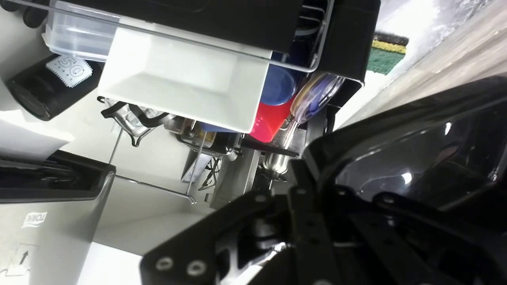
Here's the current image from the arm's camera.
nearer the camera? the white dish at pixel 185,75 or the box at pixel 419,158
the box
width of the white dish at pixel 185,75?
8.4 cm
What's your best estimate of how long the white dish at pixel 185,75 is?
18.1 cm
